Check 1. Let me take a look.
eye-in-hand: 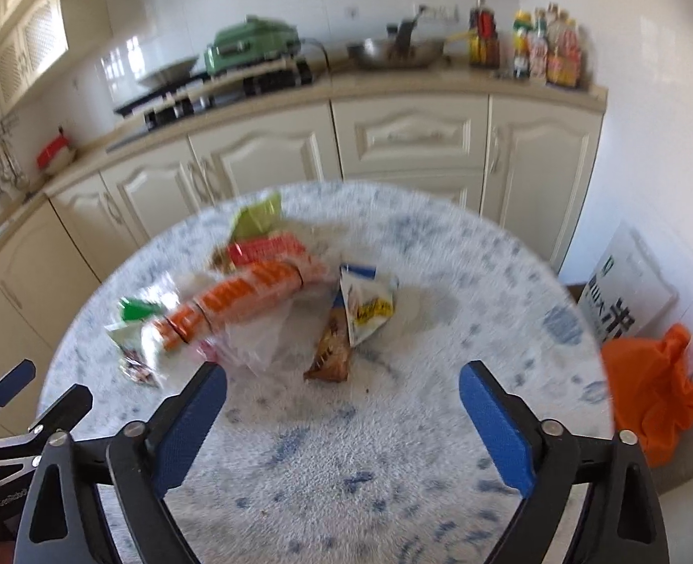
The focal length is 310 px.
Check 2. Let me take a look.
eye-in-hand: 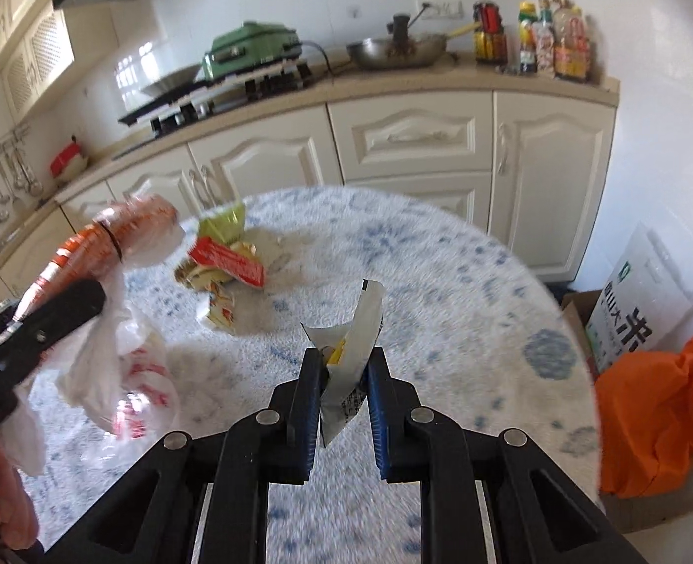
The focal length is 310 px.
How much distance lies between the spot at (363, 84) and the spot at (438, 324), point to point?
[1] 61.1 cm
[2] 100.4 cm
[1]

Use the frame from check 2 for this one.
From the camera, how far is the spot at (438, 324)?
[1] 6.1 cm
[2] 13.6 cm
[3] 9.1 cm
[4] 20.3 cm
[4]

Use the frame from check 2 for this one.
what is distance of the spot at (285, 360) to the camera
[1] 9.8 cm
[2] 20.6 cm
[2]

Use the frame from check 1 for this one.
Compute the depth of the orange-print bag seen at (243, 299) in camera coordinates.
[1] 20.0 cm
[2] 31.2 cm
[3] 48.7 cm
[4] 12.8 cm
[1]

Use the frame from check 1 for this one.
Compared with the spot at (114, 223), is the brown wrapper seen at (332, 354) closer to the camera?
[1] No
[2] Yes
[2]

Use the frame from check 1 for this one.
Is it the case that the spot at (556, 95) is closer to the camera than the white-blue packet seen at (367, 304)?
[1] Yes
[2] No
[2]

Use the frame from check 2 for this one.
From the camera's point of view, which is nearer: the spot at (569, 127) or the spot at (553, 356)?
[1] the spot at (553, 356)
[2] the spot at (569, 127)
[1]

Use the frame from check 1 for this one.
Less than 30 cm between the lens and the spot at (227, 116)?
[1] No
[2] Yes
[1]

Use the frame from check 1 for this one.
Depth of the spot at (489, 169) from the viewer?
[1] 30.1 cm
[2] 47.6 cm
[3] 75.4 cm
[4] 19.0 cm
[3]

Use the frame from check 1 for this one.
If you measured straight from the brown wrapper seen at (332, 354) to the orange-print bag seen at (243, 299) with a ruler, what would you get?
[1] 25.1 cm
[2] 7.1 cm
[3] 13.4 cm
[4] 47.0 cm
[2]

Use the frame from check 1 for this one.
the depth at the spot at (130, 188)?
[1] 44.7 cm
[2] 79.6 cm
[2]

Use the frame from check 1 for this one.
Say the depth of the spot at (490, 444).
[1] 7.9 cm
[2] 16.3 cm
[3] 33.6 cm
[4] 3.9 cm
[1]

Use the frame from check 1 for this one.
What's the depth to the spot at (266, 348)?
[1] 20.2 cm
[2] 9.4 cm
[1]

